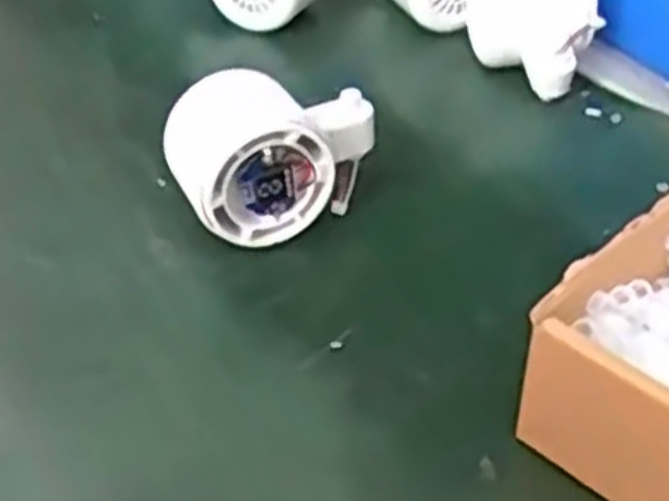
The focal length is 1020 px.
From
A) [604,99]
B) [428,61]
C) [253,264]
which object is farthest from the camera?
[428,61]

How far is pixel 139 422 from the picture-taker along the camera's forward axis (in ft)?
1.130

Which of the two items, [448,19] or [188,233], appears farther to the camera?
[448,19]

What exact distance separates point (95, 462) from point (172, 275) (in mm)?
97

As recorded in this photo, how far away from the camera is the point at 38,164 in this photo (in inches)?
19.02

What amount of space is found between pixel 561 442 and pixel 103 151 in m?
0.264

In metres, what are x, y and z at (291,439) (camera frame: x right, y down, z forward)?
(-0.014, 0.063, 0.339)

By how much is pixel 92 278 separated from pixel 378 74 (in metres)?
0.247

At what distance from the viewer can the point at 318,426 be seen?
34.4cm

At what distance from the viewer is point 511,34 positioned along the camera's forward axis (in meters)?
0.522

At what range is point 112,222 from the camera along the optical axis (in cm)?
43.6

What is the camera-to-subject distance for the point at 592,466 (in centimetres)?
31.7

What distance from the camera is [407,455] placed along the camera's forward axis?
336mm

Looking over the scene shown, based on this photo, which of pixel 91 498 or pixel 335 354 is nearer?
pixel 91 498

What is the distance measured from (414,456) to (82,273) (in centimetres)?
15.7

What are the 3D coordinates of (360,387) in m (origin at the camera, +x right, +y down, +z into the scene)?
(0.009, 0.049, 0.362)

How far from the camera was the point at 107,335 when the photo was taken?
37.8cm

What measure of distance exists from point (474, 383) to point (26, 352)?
162 millimetres

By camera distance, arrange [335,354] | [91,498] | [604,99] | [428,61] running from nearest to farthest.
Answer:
[91,498], [335,354], [604,99], [428,61]

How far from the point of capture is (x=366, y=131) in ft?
1.395

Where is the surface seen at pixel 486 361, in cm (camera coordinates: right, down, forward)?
(5.6, 4.1, 37.7)

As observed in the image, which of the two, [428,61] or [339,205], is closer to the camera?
[339,205]

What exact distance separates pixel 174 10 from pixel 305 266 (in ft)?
0.818
